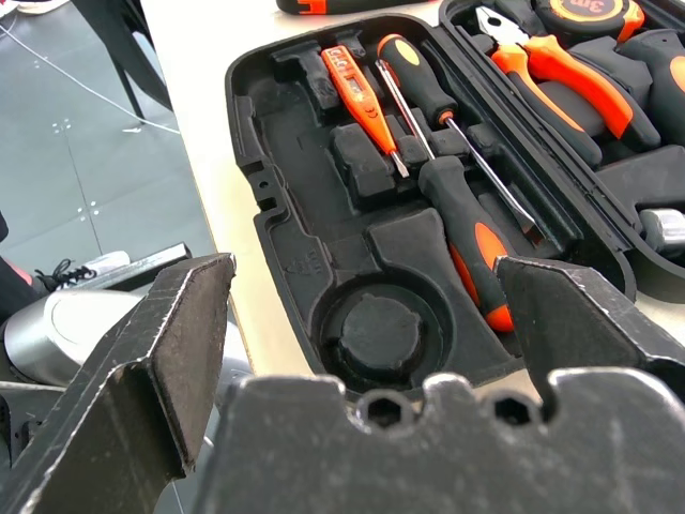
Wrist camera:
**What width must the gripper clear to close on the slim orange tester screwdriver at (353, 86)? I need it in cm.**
About 1.5 centimetres.

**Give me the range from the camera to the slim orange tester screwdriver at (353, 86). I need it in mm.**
Close to 254 millimetres.

